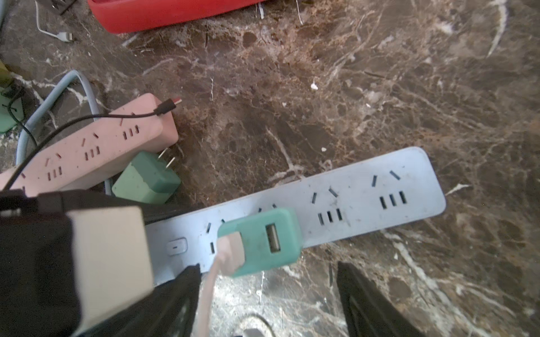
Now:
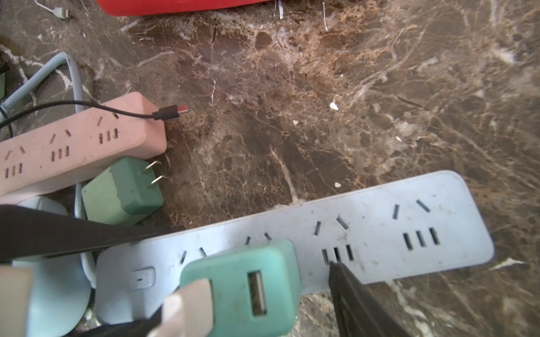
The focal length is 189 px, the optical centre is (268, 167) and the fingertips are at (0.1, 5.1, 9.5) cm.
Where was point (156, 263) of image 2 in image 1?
[186, 234]
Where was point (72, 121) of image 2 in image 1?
[98, 125]
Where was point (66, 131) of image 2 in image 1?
[93, 134]
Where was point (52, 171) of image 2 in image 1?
[88, 168]
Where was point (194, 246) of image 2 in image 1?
[216, 219]
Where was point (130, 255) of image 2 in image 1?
[164, 230]
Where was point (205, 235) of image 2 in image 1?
[224, 209]
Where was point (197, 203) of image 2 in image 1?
[210, 182]
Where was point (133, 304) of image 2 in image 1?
[173, 266]
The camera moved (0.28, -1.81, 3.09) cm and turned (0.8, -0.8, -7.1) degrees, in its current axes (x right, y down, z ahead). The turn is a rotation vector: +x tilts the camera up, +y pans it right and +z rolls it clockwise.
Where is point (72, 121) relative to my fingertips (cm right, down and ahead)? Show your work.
Same point in image 1: (98, 125)
Lens distortion: small
Corrected for the turn = (98, 125) rotated by (-0.8, 0.8, 7.1) degrees = (110, 108)
Parallax in x = 110 - 72 = 38 px
Pixels from centre = 110 - 268 = -158 px
Depth = (focal length * move right - pixels from centre * move ahead) / parallax = (189 * 0.28 - (-158) * 3.09) / 38 = (52.92 - (-488.22)) / 38 = 541.14 / 38 = 14.2 cm
Right of the camera: about -14.8 cm
Down from the camera: about -3.2 cm
From the fingertips = (right, down, depth) - fingertips = (-14.8, -3.2, 14.2) - (0.1, 5.1, 9.5) = (-14.9, -8.3, 4.7) cm
If I closed now, would that point be between the fingertips? no
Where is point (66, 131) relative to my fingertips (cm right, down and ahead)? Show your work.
Same point in image 1: (93, 134)
Lens distortion: small
Corrected for the turn = (93, 134) rotated by (-0.8, 0.8, 7.1) degrees = (104, 116)
Parallax in x = 104 - 66 = 38 px
Pixels from centre = 104 - 268 = -164 px
Depth = (focal length * move right - pixels from centre * move ahead) / parallax = (189 * 0.28 - (-164) * 3.09) / 38 = (52.92 - (-506.76)) / 38 = 559.68 / 38 = 14.7 cm
Right of the camera: about -15.8 cm
Down from the camera: about -2.6 cm
From the fingertips = (right, down, depth) - fingertips = (-15.8, -2.6, 14.7) - (0.1, 5.1, 9.5) = (-15.9, -7.7, 5.2) cm
If I closed now, would that point be between the fingertips? no
